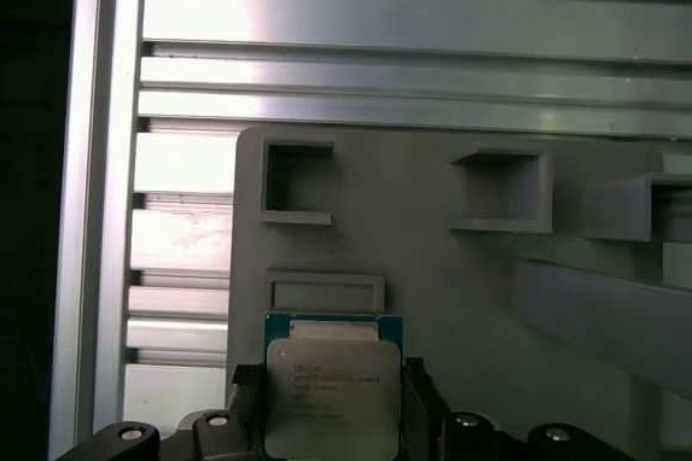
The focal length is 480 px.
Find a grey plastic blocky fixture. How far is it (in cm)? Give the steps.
Location: (647, 208)
Endpoints: (638, 176), (638, 240)
Apparent span = 240 - 176 = 64 px
Actual span ≈ 2.8 cm
Depth = focal length * actual span / apparent span = 480 * 2.8 / 64 = 21.0 cm
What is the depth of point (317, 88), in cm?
25.2
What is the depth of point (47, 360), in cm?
107.9
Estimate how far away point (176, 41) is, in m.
0.252
